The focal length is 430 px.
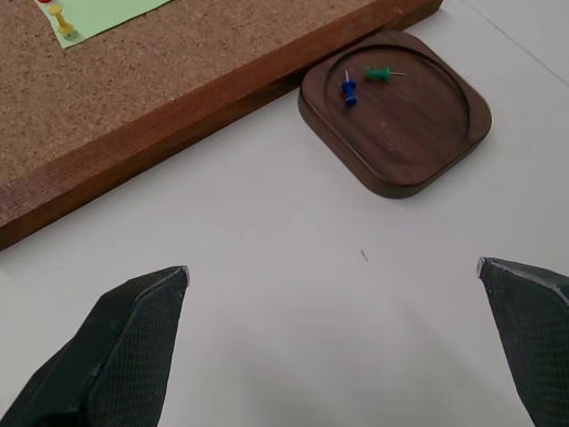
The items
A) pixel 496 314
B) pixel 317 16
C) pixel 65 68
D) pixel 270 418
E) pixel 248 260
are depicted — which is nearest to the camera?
pixel 496 314

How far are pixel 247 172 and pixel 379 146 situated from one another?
67 millimetres

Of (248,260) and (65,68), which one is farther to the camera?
(65,68)

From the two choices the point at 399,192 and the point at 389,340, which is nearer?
the point at 389,340

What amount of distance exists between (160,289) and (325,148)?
0.498ft

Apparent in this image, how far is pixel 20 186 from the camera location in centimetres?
18.2

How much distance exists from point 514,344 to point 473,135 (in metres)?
0.158

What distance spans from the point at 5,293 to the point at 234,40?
0.164 m

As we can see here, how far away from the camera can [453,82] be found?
0.238 metres

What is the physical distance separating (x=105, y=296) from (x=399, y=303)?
13.5cm

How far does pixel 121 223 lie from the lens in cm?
19.3

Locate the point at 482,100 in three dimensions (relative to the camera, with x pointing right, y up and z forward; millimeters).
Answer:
(109, 62, 233)

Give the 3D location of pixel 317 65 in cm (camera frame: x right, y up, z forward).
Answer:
(1.8, 7.8, 23.1)

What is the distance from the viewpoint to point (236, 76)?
222mm

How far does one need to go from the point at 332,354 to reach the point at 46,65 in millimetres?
195

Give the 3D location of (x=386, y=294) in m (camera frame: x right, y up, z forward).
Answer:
(0.044, -0.036, 0.184)

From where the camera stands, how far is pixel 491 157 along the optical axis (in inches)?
8.97

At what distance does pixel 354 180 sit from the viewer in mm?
214

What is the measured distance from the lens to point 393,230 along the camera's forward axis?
0.202 meters

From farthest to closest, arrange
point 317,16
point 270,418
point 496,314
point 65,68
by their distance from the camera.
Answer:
point 317,16
point 65,68
point 270,418
point 496,314

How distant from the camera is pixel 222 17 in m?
0.242

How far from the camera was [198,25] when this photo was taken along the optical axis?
23.8cm

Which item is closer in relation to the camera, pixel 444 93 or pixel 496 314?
pixel 496 314
